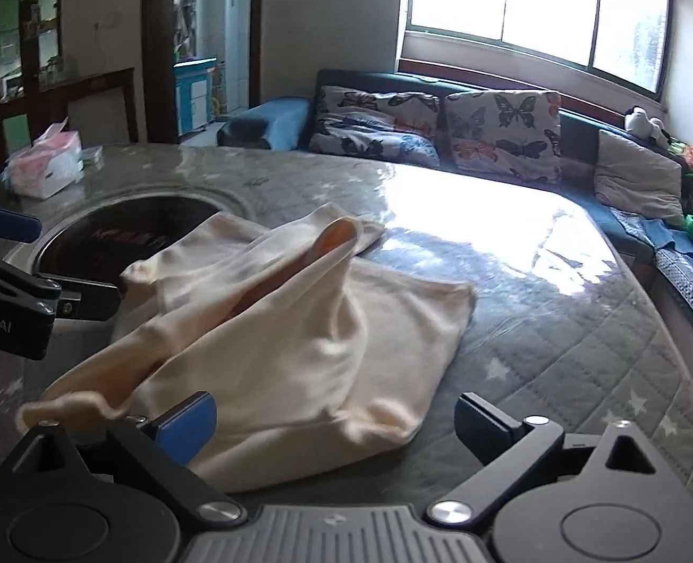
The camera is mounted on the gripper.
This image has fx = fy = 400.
whats closer to the camera the pink tissue box at column 48, row 167 or the round table at column 573, row 336
Options: the pink tissue box | the round table
the round table

At what distance from the camera does the crumpled cream garment at column 281, row 336 appear?
Options: 0.393 m | 0.224 m
0.224 m

Please tell me whether point column 268, row 228 or point column 120, row 21 is farther from the camera.
Options: point column 120, row 21 | point column 268, row 228
point column 120, row 21

i need the depth for point column 384, row 494
Options: 0.082 m | 0.181 m | 0.121 m
0.181 m

Figure out whether point column 526, row 77 or point column 572, row 458 is nearer the camera.
Options: point column 572, row 458 | point column 526, row 77
point column 572, row 458

What is the distance between the camera and point column 361, row 254?
Options: 0.675 m | 0.380 m
0.380 m

